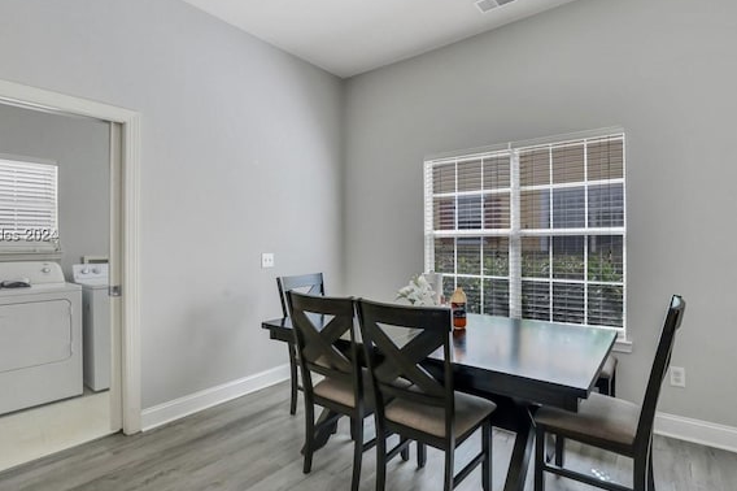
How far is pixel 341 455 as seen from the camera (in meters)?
2.46

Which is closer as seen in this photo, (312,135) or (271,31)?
(271,31)

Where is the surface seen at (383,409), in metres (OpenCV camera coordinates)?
(0.07, 0.78, 1.94)

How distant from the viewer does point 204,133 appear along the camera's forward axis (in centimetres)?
319

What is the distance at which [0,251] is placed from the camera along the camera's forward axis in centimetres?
346

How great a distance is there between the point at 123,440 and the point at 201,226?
1.54m

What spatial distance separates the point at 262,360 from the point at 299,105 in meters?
2.46

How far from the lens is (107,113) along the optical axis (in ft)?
8.64

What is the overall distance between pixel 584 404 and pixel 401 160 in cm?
272

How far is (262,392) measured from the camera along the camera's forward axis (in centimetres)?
353

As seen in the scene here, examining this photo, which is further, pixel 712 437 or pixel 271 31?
pixel 271 31

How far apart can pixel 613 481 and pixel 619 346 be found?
96cm

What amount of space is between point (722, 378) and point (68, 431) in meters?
4.30

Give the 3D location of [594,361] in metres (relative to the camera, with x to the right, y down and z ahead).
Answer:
(1.00, 0.51, 1.79)

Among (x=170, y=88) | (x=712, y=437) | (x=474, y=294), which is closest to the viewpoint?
(x=712, y=437)

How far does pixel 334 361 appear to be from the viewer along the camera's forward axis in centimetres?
208

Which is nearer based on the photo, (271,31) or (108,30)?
(108,30)

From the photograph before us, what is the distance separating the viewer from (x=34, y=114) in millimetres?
3680

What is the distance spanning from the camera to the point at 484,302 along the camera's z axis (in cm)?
351

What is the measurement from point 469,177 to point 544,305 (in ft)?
4.15

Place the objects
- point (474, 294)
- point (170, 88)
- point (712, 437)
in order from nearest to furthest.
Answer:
point (712, 437) < point (170, 88) < point (474, 294)

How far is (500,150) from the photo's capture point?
336 cm

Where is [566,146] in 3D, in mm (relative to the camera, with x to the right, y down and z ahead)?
(1510, -759, 3053)
